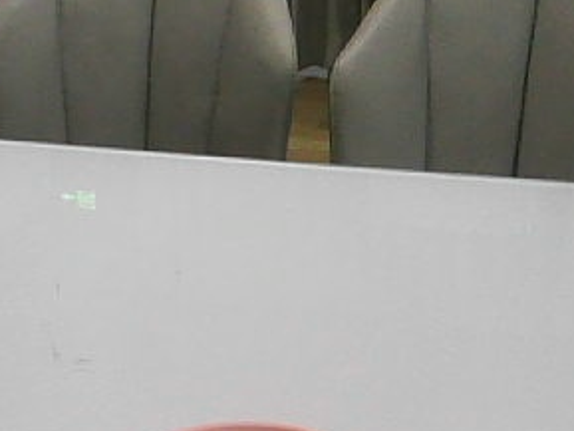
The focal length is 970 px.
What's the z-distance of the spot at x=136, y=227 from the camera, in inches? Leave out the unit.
31.7
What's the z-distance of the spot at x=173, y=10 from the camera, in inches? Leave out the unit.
55.5
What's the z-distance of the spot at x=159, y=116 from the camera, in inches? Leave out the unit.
56.7
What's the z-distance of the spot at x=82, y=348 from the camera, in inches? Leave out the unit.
24.4
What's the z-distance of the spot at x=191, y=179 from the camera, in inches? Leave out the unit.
35.8
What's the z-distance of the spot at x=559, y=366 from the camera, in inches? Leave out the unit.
23.7
